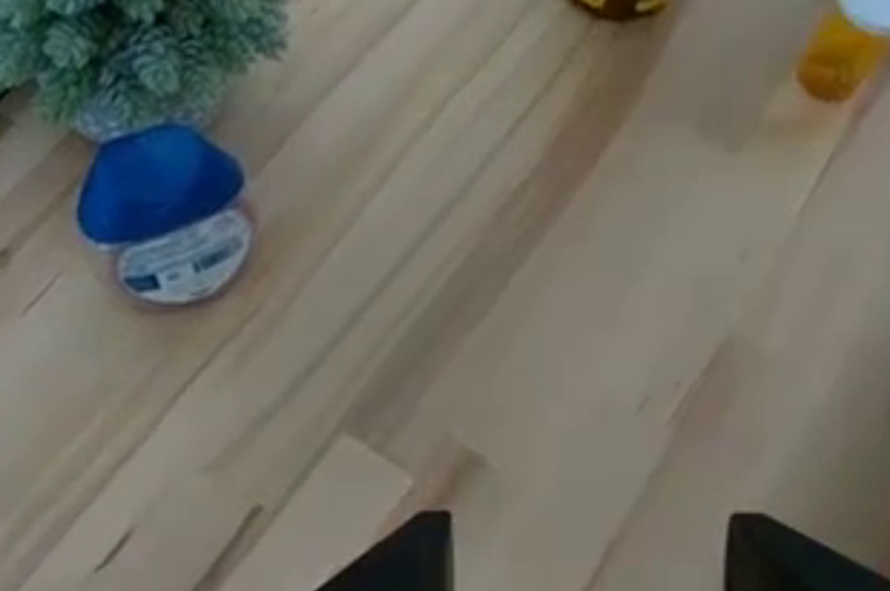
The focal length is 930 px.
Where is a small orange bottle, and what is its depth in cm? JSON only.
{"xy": [868, 18], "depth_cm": 51.4}
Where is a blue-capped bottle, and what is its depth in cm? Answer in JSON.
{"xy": [167, 210], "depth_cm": 38.4}
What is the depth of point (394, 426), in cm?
44.9
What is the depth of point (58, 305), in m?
0.446
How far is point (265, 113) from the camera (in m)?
0.505
